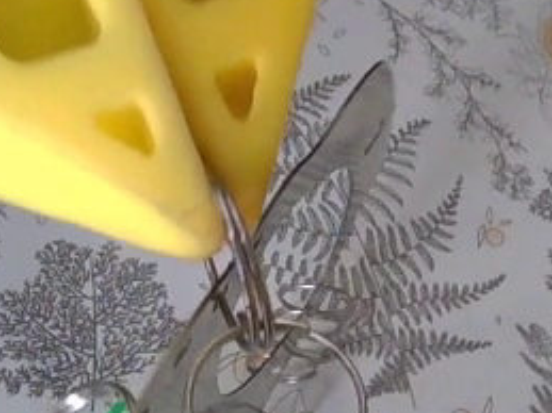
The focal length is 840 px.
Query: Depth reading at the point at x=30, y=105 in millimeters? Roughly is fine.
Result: 79 mm.
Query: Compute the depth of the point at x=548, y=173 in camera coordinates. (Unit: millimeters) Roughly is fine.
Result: Looks like 332 mm.
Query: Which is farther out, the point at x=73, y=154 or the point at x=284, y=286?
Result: The point at x=284, y=286 is further.
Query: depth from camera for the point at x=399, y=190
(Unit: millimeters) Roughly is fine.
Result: Roughly 319 mm.
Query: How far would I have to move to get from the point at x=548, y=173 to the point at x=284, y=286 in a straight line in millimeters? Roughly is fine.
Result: approx 121 mm
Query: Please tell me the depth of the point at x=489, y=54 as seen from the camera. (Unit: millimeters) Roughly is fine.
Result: 362 mm from the camera.
